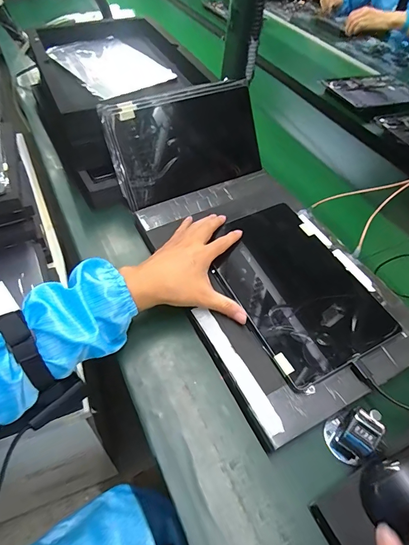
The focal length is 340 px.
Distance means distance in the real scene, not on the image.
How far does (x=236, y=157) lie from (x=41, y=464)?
2.172 ft

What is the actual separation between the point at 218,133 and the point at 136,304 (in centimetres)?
34.9

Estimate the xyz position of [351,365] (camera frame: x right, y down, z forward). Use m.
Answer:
(0.171, 0.108, 0.407)

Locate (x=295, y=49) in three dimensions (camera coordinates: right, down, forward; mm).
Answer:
(355, -877, 1312)

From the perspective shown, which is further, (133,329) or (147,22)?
(147,22)

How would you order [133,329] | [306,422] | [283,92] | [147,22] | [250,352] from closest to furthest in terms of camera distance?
[306,422], [250,352], [133,329], [147,22], [283,92]

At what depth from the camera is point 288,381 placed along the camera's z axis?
1.297 ft

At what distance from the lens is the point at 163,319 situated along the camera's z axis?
0.464 m

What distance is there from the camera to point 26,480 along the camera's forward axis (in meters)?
0.668

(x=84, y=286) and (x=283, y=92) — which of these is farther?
(x=283, y=92)

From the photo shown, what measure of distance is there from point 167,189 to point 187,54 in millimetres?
330

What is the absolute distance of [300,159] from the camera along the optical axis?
79.8 centimetres

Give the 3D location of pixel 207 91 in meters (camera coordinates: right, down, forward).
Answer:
(0.004, -0.304, 0.563)

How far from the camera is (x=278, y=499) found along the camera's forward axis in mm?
353

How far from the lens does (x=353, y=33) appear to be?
1078 mm

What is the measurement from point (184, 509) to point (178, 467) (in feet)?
0.118

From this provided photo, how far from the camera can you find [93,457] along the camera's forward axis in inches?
28.62

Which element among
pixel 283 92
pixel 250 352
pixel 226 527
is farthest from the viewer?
pixel 283 92

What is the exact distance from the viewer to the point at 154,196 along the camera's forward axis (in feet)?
1.921

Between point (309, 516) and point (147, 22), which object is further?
point (147, 22)

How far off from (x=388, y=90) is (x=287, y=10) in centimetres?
68.4

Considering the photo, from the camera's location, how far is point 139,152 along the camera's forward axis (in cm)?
54.5

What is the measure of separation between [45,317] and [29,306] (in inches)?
0.92
